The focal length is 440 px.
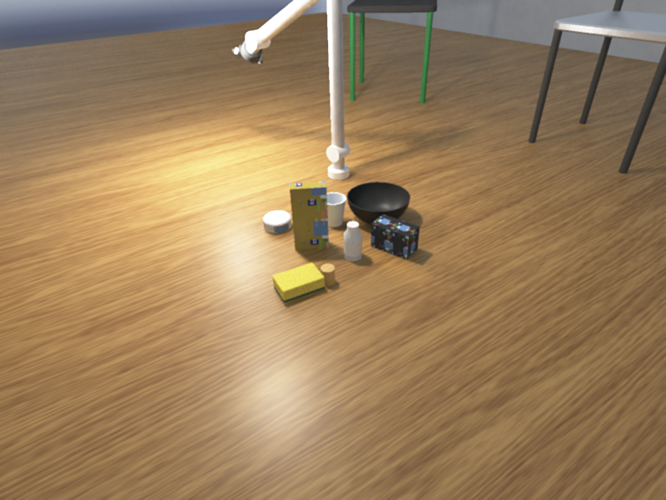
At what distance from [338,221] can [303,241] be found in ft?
0.511

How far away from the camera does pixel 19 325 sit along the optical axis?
1.023 m

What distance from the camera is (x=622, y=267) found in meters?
1.140

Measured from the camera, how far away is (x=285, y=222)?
4.294ft

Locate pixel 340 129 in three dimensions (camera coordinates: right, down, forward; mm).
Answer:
(27, -416, 1515)

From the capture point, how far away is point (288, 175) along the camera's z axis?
5.425ft

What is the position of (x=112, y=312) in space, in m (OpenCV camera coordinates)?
(-0.529, 0.149, 1.052)

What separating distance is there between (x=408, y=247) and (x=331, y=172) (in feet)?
1.799

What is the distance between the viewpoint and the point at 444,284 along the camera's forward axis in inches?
43.45

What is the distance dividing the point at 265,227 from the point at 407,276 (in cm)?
45.7

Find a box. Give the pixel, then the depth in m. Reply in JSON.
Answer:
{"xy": [310, 215], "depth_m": 1.184}

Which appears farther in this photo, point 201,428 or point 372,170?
point 372,170

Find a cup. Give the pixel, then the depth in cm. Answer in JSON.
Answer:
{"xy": [335, 209], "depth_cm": 129.8}

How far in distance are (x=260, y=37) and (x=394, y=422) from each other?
129.2 cm

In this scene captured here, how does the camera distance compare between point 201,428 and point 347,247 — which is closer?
point 201,428

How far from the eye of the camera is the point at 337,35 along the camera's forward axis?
1345 mm

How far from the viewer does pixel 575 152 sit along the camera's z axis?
176.1cm

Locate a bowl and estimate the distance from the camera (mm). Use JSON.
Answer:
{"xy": [378, 201], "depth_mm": 1423}

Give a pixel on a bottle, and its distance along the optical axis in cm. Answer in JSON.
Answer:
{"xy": [353, 242], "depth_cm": 115.9}

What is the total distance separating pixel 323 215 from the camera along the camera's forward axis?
118.7 cm

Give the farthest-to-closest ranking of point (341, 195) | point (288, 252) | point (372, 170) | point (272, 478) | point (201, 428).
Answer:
point (372, 170) > point (341, 195) > point (288, 252) > point (201, 428) > point (272, 478)
